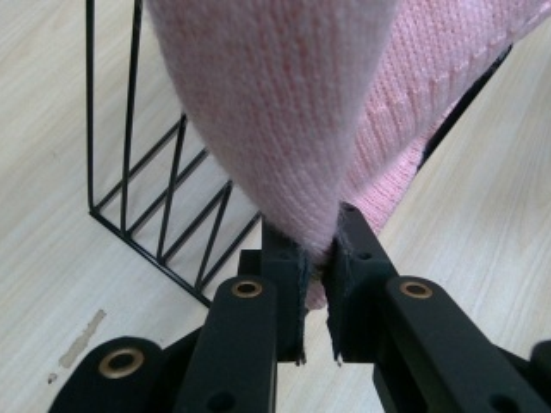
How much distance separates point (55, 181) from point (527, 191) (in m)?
0.36

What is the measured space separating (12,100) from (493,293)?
0.40 m

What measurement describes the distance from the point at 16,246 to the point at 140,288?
94 millimetres

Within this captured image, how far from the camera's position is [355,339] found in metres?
0.08

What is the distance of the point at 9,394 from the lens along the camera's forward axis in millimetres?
224

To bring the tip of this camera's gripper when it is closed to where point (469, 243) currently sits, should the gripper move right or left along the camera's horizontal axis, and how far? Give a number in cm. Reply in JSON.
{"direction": "right", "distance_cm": 13.1}

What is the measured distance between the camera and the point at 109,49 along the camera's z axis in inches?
12.79

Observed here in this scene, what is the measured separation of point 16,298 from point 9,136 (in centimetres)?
12.9

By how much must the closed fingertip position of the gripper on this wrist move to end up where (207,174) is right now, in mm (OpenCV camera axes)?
(-61, -32, 170)

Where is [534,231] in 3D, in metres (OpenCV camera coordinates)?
(0.193, 0.019, 0.276)

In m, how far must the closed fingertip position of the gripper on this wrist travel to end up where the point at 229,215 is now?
0.16

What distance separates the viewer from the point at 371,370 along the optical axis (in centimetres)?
23.8

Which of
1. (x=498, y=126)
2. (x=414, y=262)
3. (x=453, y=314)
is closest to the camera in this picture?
(x=453, y=314)

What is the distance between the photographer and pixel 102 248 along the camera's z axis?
259mm

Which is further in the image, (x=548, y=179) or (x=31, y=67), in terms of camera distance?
(x=31, y=67)

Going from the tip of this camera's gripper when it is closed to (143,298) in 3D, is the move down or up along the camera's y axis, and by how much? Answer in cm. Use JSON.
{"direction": "down", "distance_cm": 5.4}

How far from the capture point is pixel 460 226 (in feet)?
0.91

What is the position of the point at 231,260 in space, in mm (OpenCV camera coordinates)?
(-30, 38, 259)

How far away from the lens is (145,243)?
0.26 meters

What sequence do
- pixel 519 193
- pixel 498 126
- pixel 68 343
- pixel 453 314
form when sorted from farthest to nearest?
pixel 498 126 → pixel 519 193 → pixel 68 343 → pixel 453 314

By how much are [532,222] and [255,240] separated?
8.20 inches

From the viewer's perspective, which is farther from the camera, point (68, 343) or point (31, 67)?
point (31, 67)

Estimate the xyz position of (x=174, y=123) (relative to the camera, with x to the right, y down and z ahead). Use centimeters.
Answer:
(-8.1, -6.7, 30.0)

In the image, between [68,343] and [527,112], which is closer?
[68,343]

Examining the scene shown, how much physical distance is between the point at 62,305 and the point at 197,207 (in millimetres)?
109

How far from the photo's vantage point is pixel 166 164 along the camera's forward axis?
286 mm

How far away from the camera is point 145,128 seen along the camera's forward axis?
0.30 m
